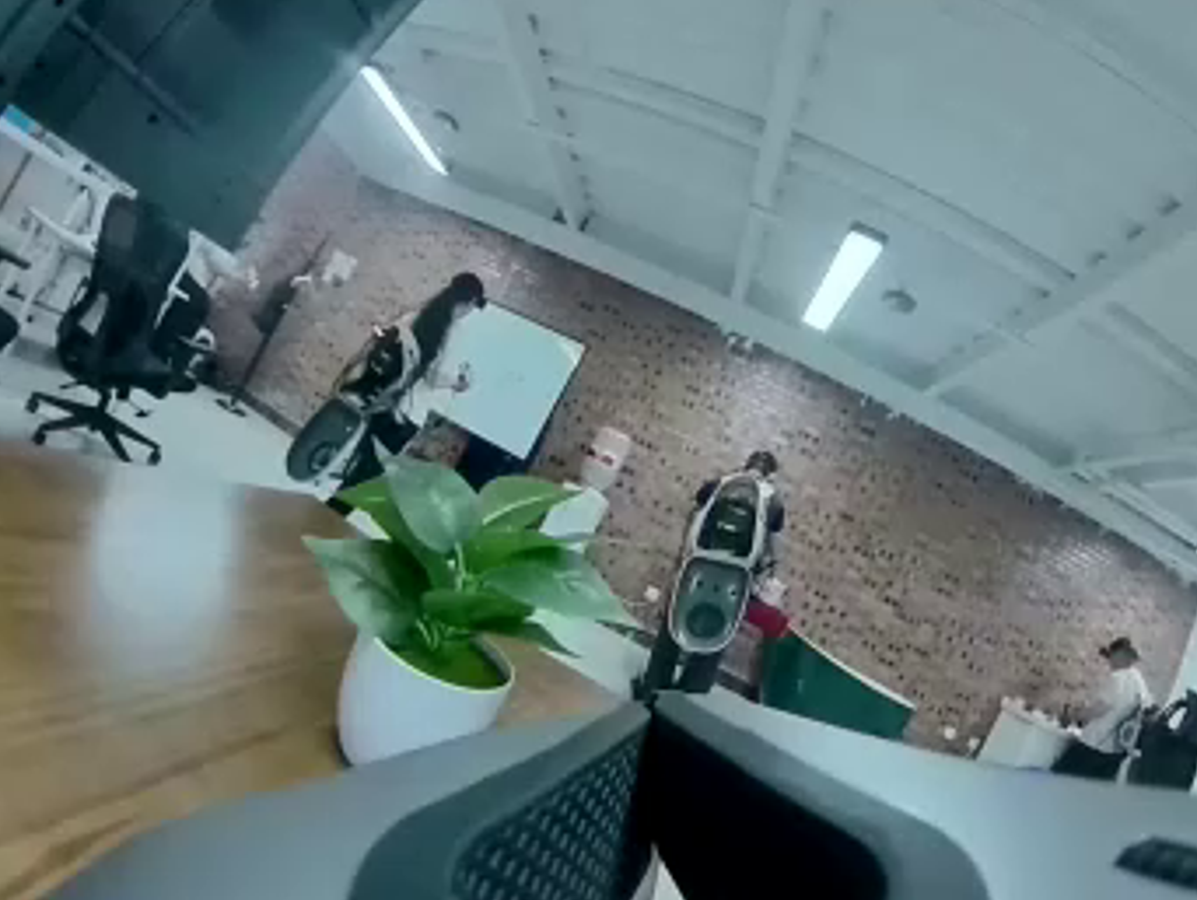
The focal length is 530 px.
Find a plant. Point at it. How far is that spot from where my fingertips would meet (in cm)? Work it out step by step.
Where the fingertips would meet: pixel (677, 692), depth: about 11.0 cm
Plant: pixel (463, 569), depth: about 28.4 cm
Ahead = object depth - fingertip depth = 28.4 - 11.0 = 17.4 cm
Right of the fingertips: about -10.7 cm
Down from the fingertips: about 1.3 cm
Distance = sqrt(ahead^2 + right^2 + down^2) = sqrt(17.4^2 + (-10.7)^2 + 1.3^2) = 20.5 cm
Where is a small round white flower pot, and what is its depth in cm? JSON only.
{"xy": [400, 709], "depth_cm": 26.0}
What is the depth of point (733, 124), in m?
2.55
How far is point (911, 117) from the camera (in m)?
2.02
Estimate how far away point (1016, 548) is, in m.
3.84
